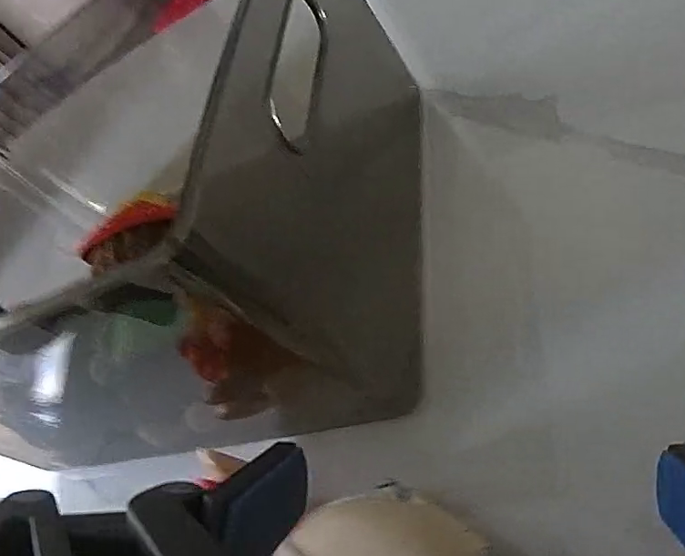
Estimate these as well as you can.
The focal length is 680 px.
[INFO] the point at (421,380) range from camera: 12 in.
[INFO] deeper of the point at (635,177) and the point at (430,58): The point at (430,58).
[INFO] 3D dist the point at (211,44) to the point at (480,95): 7 in.
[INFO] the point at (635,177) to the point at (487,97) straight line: 4 in.
